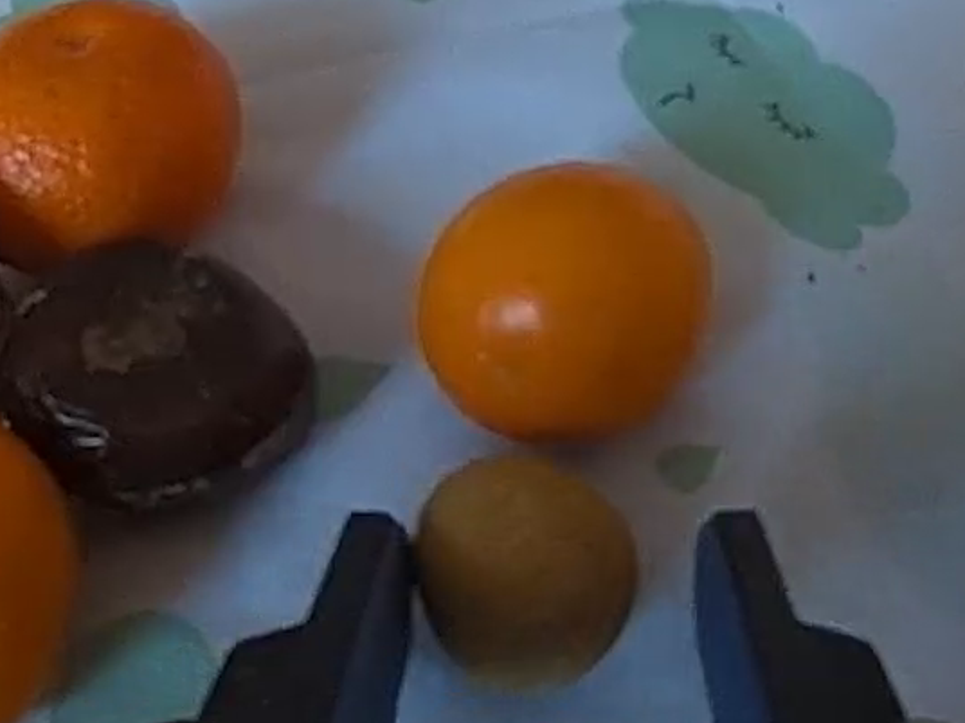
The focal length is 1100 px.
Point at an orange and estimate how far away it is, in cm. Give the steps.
Pixel: (566, 292)
Edges: (418, 301), (710, 301)
Span in the image = 710 - 418 = 292 px
Actual span ≈ 3.7 cm
Distance from the camera = focal length * actual span / span in the image = 1100 * 3.7 / 292 = 13.9 cm
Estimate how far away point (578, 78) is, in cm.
19.3
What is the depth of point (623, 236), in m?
0.134
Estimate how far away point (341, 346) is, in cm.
15.4
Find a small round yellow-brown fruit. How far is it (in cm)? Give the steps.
Pixel: (526, 560)
Edges: (527, 454), (527, 689)
Span in the image = 689 - 454 = 235 px
Actual span ≈ 2.6 cm
Distance from the camera = focal length * actual span / span in the image = 1100 * 2.6 / 235 = 12.2 cm
